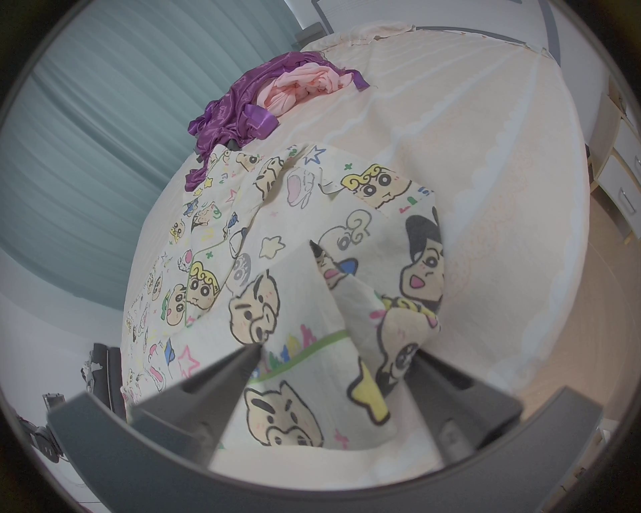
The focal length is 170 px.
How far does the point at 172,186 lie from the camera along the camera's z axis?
64.1 centimetres

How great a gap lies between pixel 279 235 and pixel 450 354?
0.134 metres

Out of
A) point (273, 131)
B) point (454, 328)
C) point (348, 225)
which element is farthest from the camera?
point (273, 131)

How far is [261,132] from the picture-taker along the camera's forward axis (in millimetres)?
258

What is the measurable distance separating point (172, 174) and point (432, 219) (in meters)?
1.666

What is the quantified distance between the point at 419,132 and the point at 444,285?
134 mm

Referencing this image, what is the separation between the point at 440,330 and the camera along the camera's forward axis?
0.069 m

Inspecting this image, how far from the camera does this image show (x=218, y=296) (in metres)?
0.141

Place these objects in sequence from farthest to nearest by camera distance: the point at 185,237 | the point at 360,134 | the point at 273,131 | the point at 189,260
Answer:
the point at 273,131
the point at 185,237
the point at 189,260
the point at 360,134

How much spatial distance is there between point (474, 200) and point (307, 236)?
113 millimetres

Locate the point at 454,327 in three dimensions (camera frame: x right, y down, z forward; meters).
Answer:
(0.063, 0.033, 0.065)

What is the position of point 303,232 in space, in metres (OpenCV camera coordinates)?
(-0.012, -0.017, 0.125)

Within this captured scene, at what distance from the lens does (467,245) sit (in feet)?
0.245

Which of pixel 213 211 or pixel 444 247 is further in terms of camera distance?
pixel 213 211

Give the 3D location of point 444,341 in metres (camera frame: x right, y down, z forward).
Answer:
(0.058, 0.040, 0.065)

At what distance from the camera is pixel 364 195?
0.366 ft

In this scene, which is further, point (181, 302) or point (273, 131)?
point (273, 131)

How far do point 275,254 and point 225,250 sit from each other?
0.218ft

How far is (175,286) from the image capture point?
0.628ft

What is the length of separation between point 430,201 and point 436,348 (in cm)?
7.7

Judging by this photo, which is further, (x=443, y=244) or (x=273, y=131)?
(x=273, y=131)

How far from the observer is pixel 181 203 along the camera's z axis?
37.1 cm

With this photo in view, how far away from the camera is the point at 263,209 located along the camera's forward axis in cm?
15.6
